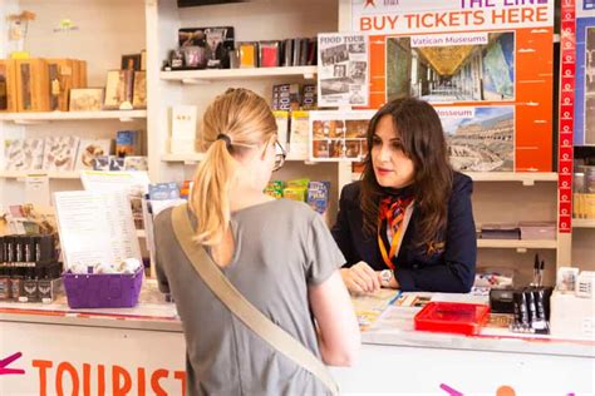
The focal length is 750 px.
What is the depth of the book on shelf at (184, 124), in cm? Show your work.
Edges: (184, 105), (184, 139)
Physical size ≈ 21.0 cm
Apparent size = 139 - 105 = 34 px
Depth = focal length × physical size / apparent size = 750 × 21.0 / 34 = 463.2 cm
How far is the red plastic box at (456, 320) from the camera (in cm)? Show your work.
Edges: (415, 315), (488, 320)
Physical size ≈ 20.0 cm
Apparent size = √((488 - 415)² + (320 - 315)²) = 73 px
Depth = focal length × physical size / apparent size = 750 × 20.0 / 73 = 205.5 cm
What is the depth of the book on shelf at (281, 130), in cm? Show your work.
Edges: (279, 110), (287, 151)
Physical size ≈ 24.0 cm
Apparent size = √((287 - 279)² + (151 - 110)²) = 42 px
Depth = focal length × physical size / apparent size = 750 × 24.0 / 42 = 428.6 cm
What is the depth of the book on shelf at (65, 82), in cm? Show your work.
Edges: (66, 58), (66, 111)
Physical size ≈ 33.5 cm
Apparent size = 111 - 58 = 53 px
Depth = focal length × physical size / apparent size = 750 × 33.5 / 53 = 474.1 cm
